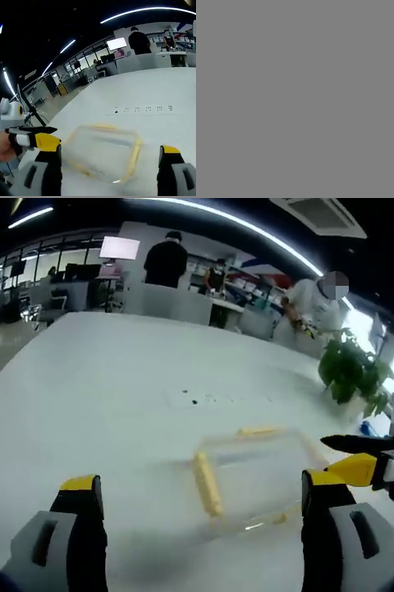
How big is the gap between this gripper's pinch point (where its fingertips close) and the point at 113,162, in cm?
10.4

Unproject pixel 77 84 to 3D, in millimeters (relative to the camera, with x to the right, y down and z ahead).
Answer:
(-1301, -835, 5243)

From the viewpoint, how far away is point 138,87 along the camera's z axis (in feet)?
1.471

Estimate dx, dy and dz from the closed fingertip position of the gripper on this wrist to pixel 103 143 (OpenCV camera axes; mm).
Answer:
(-16, 71, 114)

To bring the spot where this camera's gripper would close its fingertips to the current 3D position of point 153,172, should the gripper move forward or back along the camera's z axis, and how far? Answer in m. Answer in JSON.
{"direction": "back", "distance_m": 0.023}

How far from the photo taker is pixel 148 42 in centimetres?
148.0

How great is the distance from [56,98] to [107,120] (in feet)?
19.027

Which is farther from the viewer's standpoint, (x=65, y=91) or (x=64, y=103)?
(x=65, y=91)

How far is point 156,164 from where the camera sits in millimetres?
110

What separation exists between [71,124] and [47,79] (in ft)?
21.659

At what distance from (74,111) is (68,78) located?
516.9 cm

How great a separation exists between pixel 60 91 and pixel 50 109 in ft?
5.164

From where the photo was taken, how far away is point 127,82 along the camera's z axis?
577mm

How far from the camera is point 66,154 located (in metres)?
0.245

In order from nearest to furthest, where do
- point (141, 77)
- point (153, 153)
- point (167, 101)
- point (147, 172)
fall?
point (147, 172)
point (153, 153)
point (167, 101)
point (141, 77)

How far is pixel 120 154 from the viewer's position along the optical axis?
0.579 ft

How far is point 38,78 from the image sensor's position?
5.207 m

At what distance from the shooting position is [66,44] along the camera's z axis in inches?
152.17

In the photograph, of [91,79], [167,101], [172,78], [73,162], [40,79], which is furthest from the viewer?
[40,79]

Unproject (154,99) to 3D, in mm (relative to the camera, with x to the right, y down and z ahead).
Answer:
(231, 2, 298)

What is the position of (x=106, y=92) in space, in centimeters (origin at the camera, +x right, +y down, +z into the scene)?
(5.8, -3.7, 57.0)

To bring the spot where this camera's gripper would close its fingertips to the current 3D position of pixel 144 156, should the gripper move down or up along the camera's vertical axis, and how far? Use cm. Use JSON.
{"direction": "down", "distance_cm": 7.0}

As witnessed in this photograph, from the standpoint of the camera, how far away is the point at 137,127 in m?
0.227

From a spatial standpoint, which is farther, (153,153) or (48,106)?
(48,106)

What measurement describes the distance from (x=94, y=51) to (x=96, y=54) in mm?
327

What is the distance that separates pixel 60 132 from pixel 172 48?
4.221m
